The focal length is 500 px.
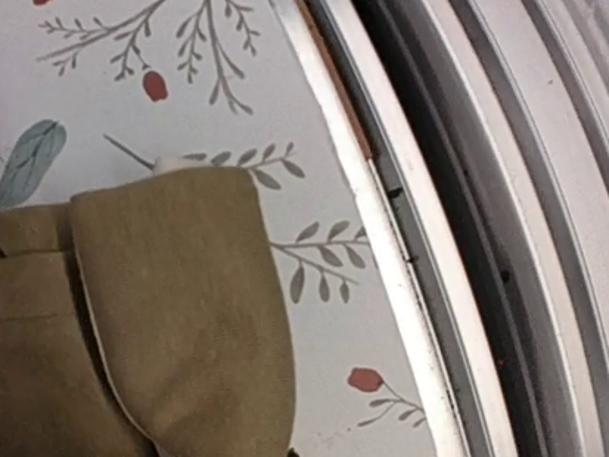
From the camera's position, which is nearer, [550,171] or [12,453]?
[12,453]

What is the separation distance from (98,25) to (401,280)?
103mm

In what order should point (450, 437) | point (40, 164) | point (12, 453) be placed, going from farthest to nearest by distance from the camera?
point (450, 437)
point (40, 164)
point (12, 453)

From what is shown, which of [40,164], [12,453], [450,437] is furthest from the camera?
[450,437]

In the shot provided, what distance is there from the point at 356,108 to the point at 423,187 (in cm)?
3.1

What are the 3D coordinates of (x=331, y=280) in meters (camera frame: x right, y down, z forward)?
(0.006, 0.012, 0.118)

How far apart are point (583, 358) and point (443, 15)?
0.355 ft

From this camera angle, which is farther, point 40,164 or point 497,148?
point 497,148

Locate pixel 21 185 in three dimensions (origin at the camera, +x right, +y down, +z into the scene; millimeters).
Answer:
(-67, -10, 105)

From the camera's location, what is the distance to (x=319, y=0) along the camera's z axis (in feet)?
0.474

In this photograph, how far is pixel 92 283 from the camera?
87mm

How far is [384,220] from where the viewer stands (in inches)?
5.35

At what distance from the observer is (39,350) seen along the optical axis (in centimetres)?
9.1

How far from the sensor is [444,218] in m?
0.146

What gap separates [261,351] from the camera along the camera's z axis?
0.290ft

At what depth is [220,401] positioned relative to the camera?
0.271 feet

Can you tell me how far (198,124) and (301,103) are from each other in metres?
0.026

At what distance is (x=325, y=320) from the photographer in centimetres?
11.6

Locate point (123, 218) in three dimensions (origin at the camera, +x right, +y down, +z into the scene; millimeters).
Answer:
(-33, -2, 89)

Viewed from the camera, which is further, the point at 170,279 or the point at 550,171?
the point at 550,171

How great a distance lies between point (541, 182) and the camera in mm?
136

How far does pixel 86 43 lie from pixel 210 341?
8.2 cm

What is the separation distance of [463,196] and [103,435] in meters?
0.119
